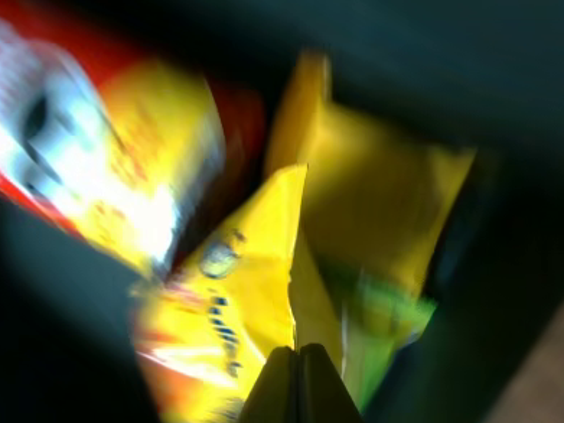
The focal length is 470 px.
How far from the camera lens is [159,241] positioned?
13.5 cm

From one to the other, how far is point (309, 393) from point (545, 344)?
0.549 feet

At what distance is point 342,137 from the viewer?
0.524 feet

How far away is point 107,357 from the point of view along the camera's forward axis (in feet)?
0.719

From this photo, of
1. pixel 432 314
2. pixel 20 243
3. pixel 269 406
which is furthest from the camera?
pixel 20 243

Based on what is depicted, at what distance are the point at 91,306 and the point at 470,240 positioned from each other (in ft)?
0.551

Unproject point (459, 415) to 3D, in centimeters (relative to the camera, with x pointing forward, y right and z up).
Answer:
(13.2, 5.1, -5.8)

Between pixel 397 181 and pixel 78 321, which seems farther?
pixel 78 321

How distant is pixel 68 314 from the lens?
8.66 inches

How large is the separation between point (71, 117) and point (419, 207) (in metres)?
0.116

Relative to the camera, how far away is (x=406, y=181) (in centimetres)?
16.5

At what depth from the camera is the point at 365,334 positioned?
173 millimetres

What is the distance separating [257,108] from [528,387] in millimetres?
164

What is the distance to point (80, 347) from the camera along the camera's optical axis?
0.220 meters

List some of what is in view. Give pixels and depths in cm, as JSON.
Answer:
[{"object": "packet", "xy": [231, 298], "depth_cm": 13.0}]

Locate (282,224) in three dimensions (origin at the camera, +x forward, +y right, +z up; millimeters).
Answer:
(118, 0, -3)

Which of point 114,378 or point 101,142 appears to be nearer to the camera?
point 101,142

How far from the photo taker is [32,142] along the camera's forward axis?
0.438 feet
